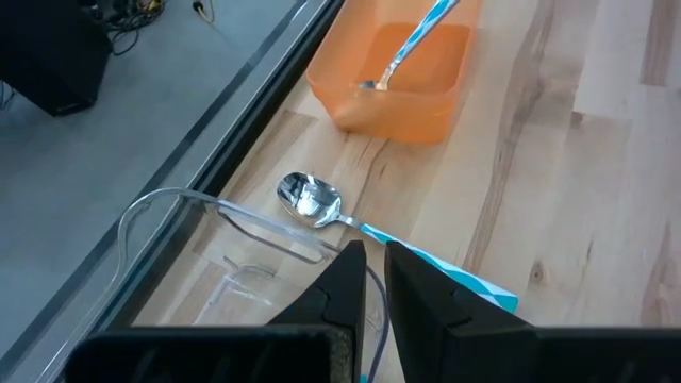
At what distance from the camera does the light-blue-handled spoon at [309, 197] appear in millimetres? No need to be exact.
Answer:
about 283 mm
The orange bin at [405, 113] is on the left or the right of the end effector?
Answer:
right
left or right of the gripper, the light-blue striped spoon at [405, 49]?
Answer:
right
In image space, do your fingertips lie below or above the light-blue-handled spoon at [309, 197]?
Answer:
below
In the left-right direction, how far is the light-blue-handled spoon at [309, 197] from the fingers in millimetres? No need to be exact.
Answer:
left: 39 mm
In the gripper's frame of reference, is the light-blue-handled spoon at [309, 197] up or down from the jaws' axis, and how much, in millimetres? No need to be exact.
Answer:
down: 43 mm
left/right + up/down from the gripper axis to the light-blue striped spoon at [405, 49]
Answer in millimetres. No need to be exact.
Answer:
right: 48 mm, up: 73 mm
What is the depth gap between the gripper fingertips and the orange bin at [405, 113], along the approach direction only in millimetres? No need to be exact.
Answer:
about 186 mm
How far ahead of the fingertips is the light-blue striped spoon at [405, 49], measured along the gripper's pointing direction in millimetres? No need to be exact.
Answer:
about 254 mm
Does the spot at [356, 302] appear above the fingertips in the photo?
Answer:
no
